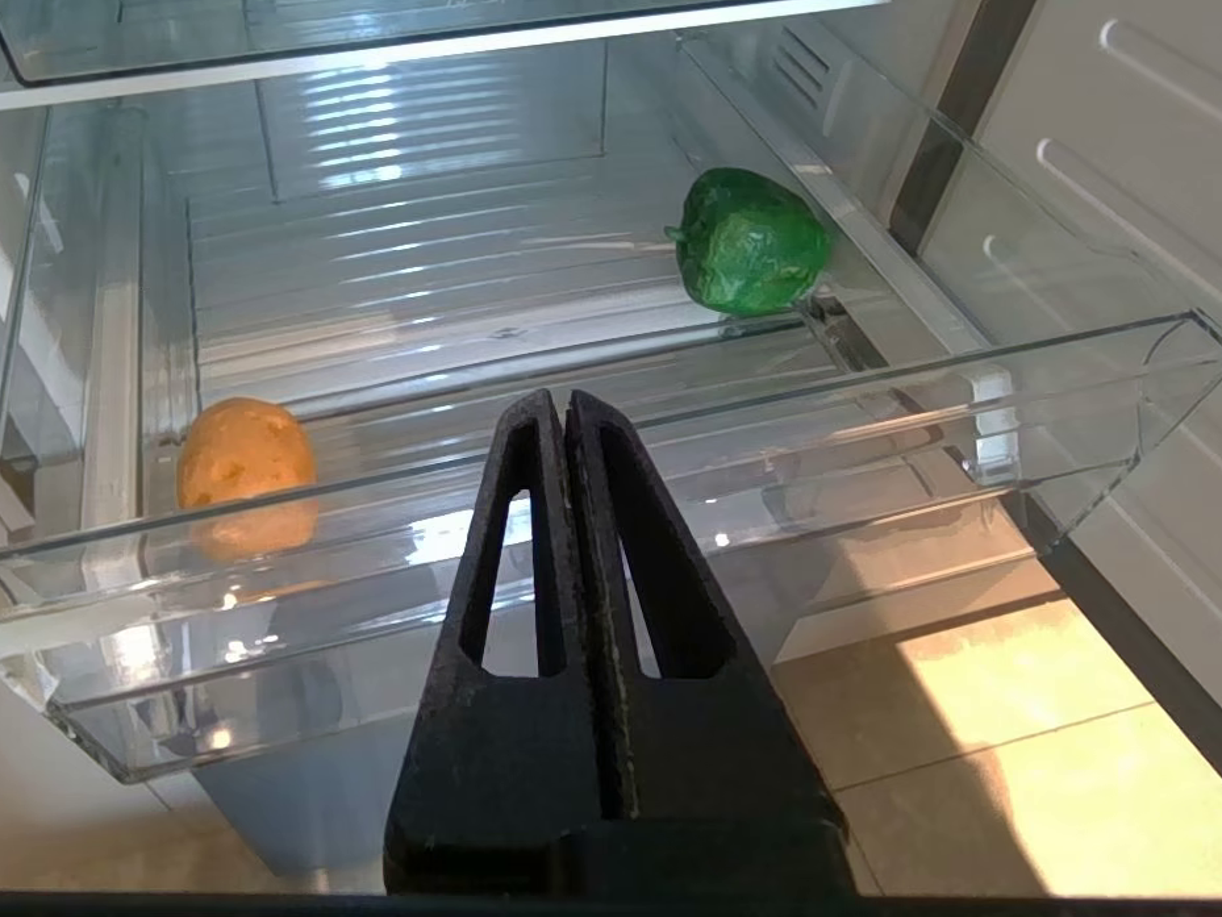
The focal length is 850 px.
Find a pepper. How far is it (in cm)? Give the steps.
Location: (753, 241)
Endpoints: (684, 211), (811, 286)
Size in pixels = √((811 − 684)² + (286 − 211)²) = 147 px
Real size ≈ 8.5 cm
Depth = focal length × real size ÷ size in pixels = 850 × 8.5 ÷ 147 = 49.1 cm
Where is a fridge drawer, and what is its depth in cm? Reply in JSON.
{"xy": [384, 296], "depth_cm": 53.1}
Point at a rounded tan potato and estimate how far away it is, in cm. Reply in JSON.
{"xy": [244, 461], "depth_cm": 36.2}
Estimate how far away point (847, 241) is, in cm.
48.8
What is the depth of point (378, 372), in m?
0.516
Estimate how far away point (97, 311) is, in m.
0.418
